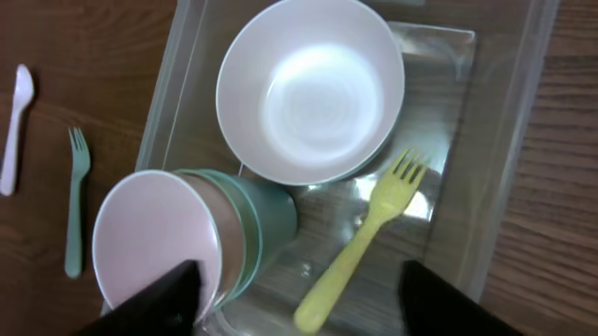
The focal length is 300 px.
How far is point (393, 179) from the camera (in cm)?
21.9
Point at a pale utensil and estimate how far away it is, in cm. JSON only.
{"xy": [395, 188], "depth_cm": 21.6}
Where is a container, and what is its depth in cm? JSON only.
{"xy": [474, 41], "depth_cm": 21.5}
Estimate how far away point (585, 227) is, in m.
0.188
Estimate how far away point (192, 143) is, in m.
0.289
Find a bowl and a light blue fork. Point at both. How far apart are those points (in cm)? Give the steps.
Bowl: at (273, 106), depth ~ 20.7 cm
Light blue fork: at (81, 160), depth ~ 32.7 cm
Gap across the image ~ 22.1 cm
Depth gap = 32.7 - 20.7 = 12.0 cm
Distance = sqrt(gap across the image**2 + depth gap**2) = sqrt(22.1**2 + 12.0**2) = 25.1 cm
